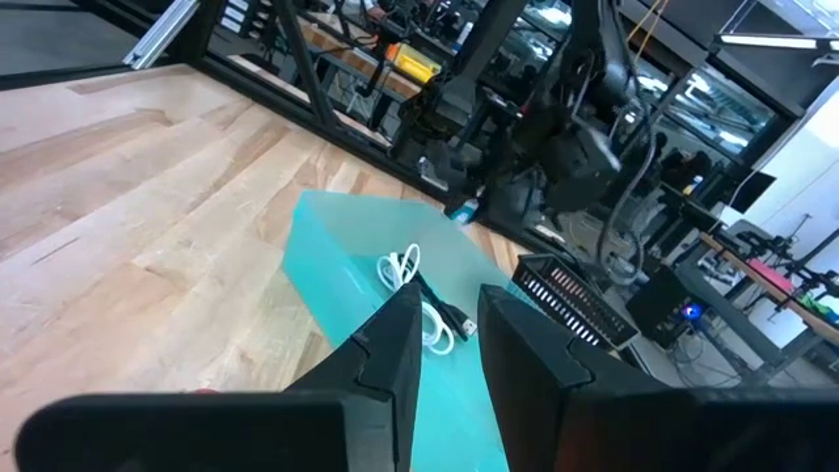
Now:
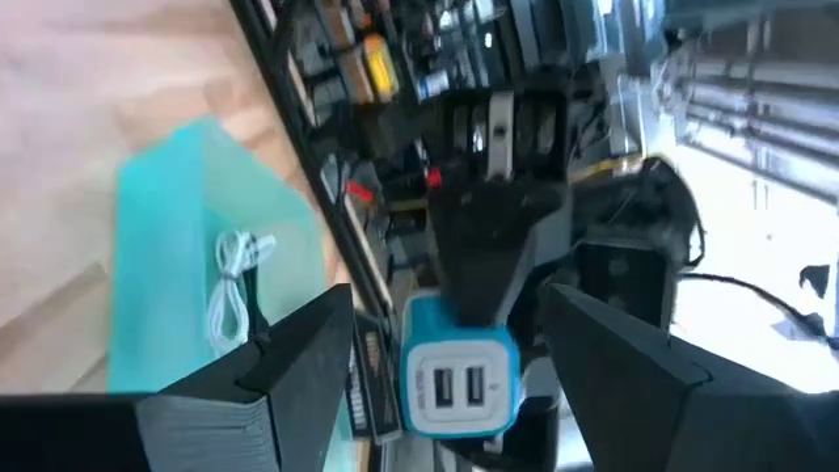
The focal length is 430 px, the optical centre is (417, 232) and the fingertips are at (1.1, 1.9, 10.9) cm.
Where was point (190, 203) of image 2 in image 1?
[339, 257]
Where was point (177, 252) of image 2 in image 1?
[349, 290]
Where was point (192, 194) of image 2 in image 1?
[335, 250]
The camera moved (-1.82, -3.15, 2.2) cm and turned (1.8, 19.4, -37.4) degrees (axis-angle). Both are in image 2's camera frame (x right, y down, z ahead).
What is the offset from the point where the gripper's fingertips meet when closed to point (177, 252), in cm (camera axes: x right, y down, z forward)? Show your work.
Match in image 1: (349, 290)
Lens distortion: small
Corrected for the turn = (349, 290) rotated by (-1.8, -19.4, 37.4) degrees = (165, 200)
Shift in y = 200 - 252 = -52 px
Pixels from centre = 200 - 232 = -32 px
Depth = (focal length * move down - pixels from centre * move ahead) / shift = (430 * (-3.15) - (-32) * 2.2) / (-52) = (-1354.5 - (-70.4)) / (-52) = -1284.1 / (-52) = 24.7 cm
Right of the camera: about -14.0 cm
Down from the camera: about 1.2 cm
From the fingertips = (right, down, depth) - fingertips = (-14.0, 1.2, 24.7) - (1.1, 1.9, 10.9) = (-15.1, -0.7, 13.8) cm
Between the fingers? no
